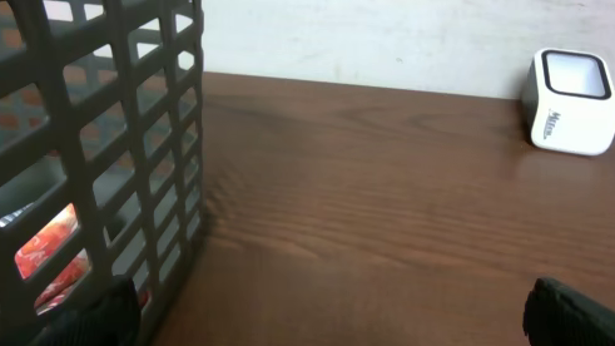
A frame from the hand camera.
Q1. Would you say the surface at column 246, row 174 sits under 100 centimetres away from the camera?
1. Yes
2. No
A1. 1.

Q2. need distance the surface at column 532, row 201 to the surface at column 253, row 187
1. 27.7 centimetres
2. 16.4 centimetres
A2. 1.

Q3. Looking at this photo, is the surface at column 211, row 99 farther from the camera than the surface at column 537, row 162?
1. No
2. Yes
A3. 2.

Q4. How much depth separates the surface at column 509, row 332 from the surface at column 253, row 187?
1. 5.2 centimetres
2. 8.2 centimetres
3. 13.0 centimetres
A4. 3.

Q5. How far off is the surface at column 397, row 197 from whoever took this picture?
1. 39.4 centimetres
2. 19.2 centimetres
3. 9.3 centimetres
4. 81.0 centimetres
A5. 1.

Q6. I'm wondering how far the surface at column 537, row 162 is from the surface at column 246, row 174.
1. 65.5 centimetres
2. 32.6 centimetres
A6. 2.

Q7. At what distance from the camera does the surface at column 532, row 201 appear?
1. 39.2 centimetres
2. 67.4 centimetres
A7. 1.

